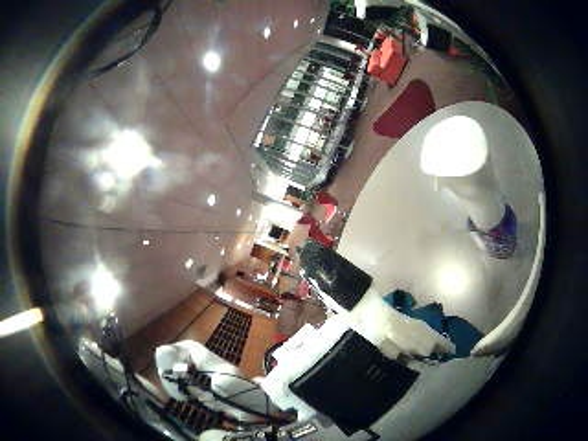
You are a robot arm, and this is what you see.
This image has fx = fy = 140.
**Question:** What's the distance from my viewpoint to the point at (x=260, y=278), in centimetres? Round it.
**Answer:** 535

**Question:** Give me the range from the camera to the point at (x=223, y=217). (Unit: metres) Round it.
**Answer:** 3.94

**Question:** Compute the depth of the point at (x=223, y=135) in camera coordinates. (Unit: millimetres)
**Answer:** 2672

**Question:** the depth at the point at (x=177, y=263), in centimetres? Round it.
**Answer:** 251

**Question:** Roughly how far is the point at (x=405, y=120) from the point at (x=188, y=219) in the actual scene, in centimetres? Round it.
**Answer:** 360

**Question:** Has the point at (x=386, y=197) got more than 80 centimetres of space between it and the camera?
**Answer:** no

